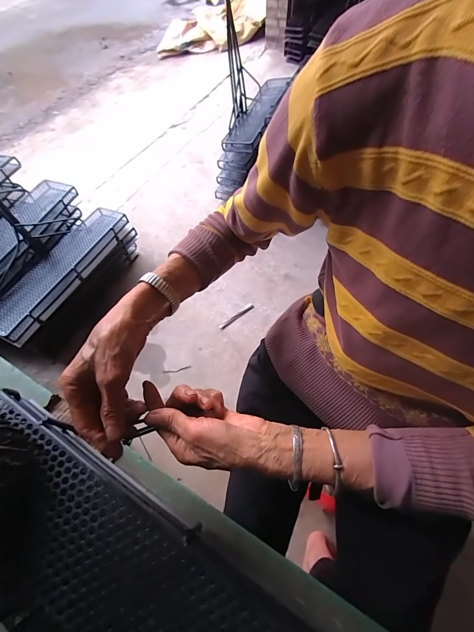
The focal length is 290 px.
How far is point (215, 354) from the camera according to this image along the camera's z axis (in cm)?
114.0

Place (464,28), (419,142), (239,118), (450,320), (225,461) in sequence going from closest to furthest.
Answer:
(464,28), (419,142), (450,320), (225,461), (239,118)

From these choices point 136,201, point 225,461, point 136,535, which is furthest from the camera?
point 136,201

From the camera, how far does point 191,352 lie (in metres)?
1.146

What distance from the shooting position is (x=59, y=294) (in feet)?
3.363

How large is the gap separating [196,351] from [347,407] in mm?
826

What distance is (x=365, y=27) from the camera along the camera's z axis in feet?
0.538

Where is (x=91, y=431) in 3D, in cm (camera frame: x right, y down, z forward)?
(-14.4, 11.5, 28.9)

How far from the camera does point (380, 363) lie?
292 millimetres

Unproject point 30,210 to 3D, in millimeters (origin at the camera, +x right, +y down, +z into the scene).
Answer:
(-876, -447, 1240)

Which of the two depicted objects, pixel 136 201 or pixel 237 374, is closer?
pixel 237 374

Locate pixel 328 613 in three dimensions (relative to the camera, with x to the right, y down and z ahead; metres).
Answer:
(0.102, 0.334, 0.328)

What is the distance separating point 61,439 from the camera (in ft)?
1.146

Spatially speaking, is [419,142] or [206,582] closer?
[419,142]

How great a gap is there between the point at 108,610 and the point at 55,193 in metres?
1.423

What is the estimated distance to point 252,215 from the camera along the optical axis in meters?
0.330

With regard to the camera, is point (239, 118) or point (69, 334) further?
point (239, 118)

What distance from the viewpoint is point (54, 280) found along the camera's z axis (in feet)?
3.356

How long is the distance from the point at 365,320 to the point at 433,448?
0.131 metres

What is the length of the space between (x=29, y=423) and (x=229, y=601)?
0.295m

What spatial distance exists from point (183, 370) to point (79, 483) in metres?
0.775

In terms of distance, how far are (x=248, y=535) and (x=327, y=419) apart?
17.6cm

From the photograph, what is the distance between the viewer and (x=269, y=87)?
1493 millimetres
